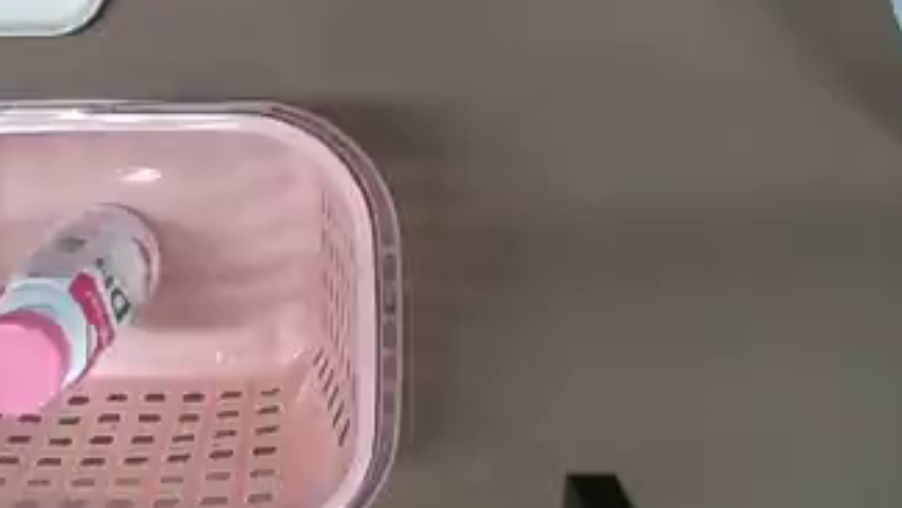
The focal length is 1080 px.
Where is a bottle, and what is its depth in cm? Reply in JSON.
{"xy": [79, 290], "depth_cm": 47.9}
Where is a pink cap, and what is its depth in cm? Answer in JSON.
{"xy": [18, 362], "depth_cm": 43.2}
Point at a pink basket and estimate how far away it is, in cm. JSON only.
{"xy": [234, 428], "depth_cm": 57.5}
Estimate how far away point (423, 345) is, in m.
0.64
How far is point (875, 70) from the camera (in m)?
0.62
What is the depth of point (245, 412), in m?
0.59
